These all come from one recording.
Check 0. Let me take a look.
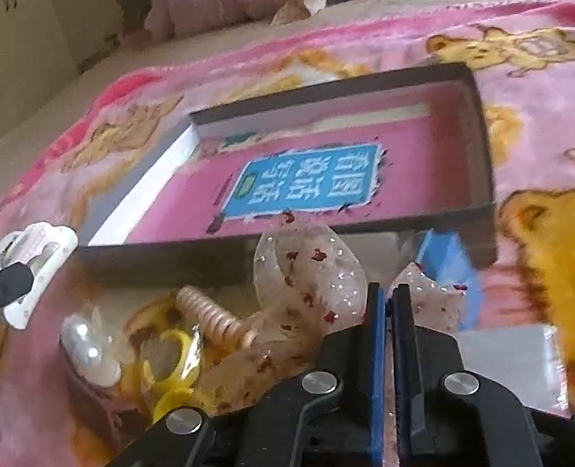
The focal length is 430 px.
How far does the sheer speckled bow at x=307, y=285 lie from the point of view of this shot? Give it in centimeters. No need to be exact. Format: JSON {"value_cm": 15}
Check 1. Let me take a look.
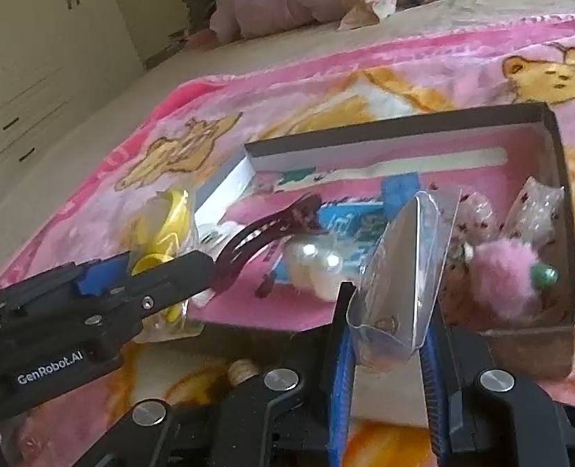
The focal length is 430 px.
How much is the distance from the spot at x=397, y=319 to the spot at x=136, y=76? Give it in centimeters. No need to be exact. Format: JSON {"value_cm": 320}
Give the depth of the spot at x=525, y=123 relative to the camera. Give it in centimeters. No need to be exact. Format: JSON {"value_cm": 30}
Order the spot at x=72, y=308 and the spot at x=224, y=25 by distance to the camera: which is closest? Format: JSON {"value": "spot at x=72, y=308"}
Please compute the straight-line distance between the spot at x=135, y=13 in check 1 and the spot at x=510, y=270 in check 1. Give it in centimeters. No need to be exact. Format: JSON {"value_cm": 313}
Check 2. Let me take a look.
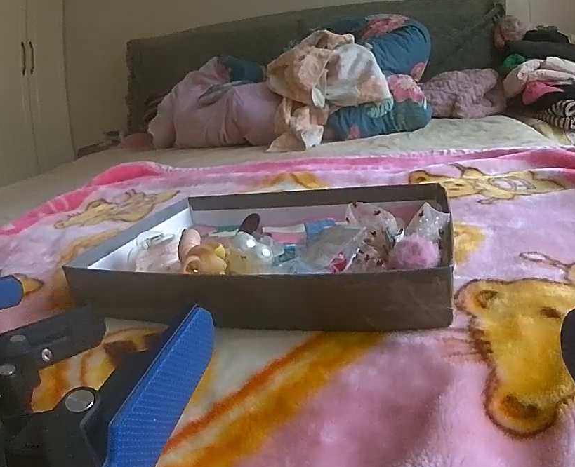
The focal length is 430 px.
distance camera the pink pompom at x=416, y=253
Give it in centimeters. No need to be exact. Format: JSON {"value_cm": 25}
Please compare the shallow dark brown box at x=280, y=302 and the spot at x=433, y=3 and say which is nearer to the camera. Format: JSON {"value": "shallow dark brown box at x=280, y=302"}
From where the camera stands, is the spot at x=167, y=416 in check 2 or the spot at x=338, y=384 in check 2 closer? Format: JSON {"value": "spot at x=167, y=416 in check 2"}
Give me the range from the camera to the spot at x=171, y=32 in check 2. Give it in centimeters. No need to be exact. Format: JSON {"value_cm": 244}
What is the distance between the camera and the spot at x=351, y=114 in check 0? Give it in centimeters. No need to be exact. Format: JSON {"value_cm": 41}
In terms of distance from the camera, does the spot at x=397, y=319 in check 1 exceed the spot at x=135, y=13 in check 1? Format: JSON {"value": false}
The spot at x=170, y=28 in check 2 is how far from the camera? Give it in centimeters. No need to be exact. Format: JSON {"value_cm": 243}
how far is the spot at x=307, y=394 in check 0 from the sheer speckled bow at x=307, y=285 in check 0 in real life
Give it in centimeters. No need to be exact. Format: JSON {"value_cm": 7}
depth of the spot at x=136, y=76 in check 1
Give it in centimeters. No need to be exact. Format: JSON {"value_cm": 286}
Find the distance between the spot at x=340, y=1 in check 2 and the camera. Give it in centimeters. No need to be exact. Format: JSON {"value_cm": 213}
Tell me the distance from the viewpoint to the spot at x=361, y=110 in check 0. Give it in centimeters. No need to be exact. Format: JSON {"value_cm": 40}
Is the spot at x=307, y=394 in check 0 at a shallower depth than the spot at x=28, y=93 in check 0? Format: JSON {"value": true}
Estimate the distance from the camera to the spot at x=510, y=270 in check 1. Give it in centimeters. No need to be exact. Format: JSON {"value_cm": 17}
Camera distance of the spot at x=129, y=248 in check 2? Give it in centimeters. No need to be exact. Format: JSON {"value_cm": 42}
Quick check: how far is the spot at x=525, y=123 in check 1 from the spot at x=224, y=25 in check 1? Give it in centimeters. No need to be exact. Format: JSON {"value_cm": 158}
